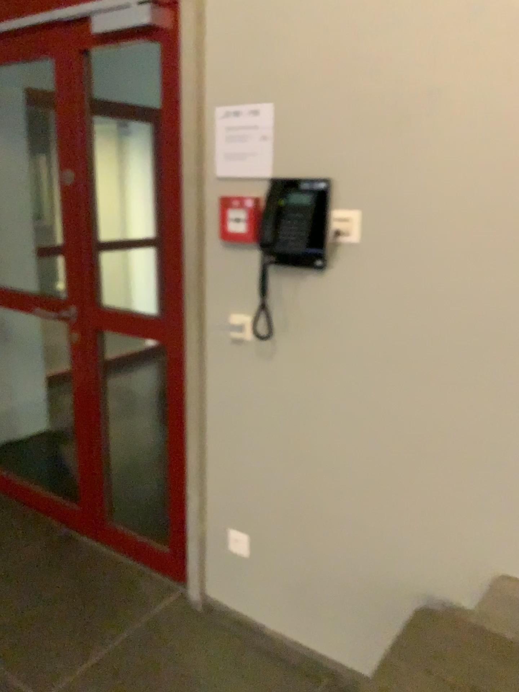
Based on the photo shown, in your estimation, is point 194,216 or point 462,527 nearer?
point 462,527

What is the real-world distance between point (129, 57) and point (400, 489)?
155 inches

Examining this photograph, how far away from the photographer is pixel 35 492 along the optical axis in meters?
3.00

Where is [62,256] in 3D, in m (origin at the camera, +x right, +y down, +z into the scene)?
(-0.80, -0.33, 2.39)

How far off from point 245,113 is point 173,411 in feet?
3.44

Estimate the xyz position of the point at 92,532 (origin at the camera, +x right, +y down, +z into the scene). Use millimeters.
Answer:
(-753, 878, 2658)

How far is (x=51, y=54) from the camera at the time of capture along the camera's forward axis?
2221mm

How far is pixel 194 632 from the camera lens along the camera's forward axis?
7.02ft

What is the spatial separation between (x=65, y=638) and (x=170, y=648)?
39cm

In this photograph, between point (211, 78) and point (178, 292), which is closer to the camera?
point (211, 78)

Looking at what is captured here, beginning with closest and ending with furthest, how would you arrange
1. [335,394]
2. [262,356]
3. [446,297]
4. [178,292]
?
[446,297], [335,394], [262,356], [178,292]

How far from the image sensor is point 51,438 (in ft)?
12.0

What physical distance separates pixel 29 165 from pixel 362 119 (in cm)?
250

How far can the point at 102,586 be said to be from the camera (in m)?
2.37

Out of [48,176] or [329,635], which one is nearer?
[329,635]

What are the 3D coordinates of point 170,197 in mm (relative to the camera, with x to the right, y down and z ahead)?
(-290, -464, 1935)

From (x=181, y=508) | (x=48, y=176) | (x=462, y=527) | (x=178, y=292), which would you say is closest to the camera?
(x=462, y=527)

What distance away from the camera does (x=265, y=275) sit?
1.82 m

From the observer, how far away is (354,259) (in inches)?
64.6

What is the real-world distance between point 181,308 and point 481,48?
118cm

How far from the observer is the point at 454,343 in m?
1.52

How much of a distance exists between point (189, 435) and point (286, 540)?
19.5 inches

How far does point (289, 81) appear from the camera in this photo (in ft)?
5.39
